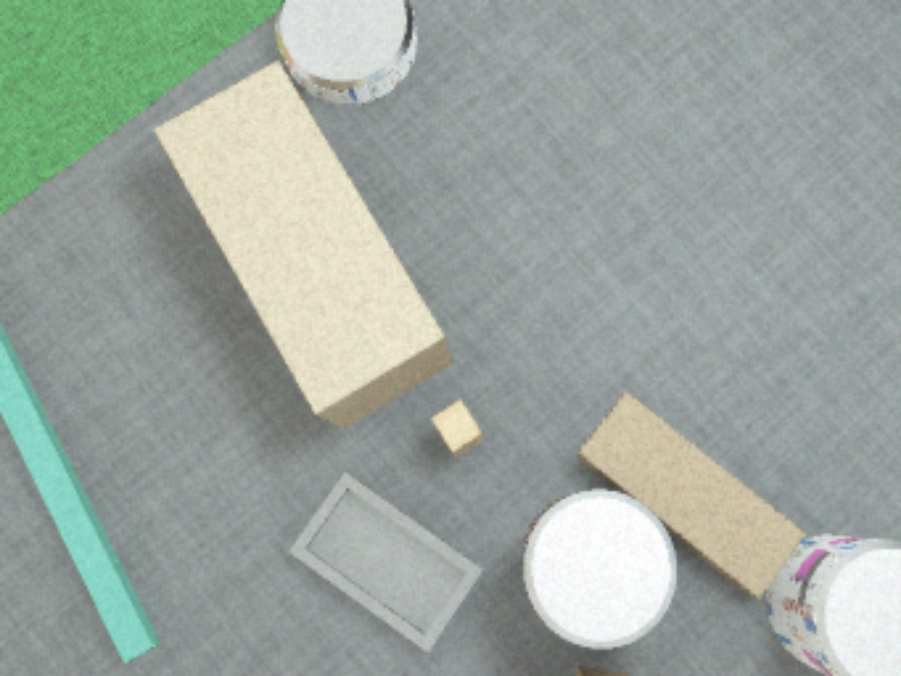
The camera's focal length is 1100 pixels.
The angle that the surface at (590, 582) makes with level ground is 0 deg.
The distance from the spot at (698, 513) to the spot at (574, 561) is 0.11 m.
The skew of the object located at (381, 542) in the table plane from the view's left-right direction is 35 deg.
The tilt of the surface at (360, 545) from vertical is 90 deg.
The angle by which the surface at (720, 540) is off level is 1 deg.
